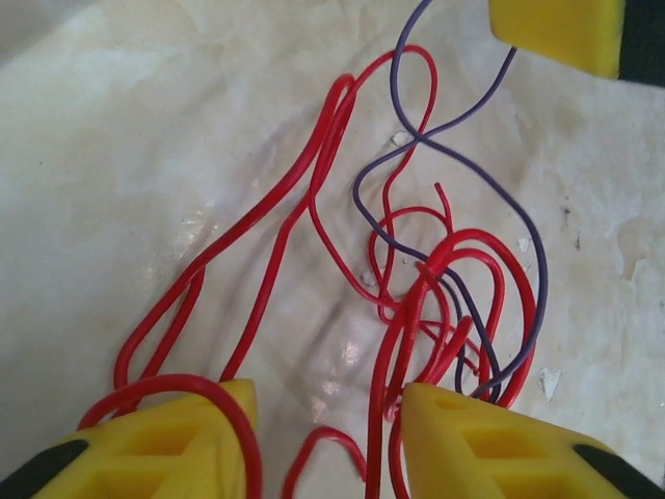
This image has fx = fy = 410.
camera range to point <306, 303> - 11.6 cm
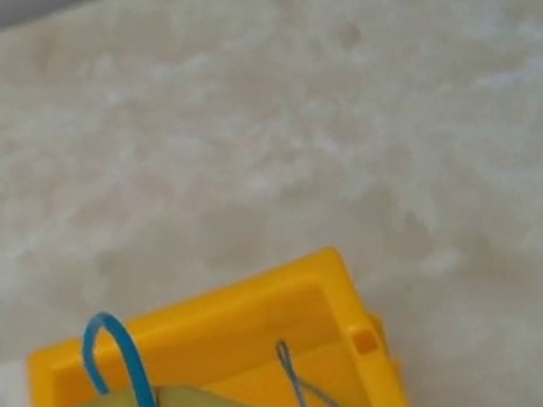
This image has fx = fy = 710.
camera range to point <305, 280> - 24.9 cm
